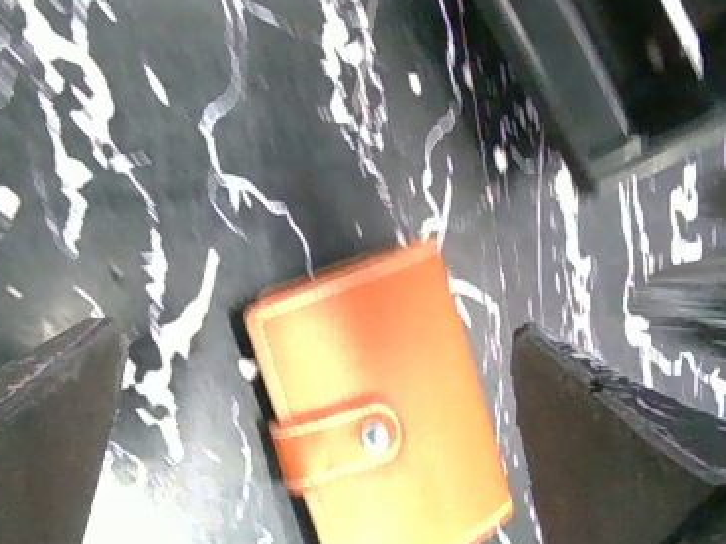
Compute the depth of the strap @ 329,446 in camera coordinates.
About 24 cm.
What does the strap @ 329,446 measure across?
Close to 2 cm.
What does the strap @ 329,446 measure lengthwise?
That's around 4 cm.
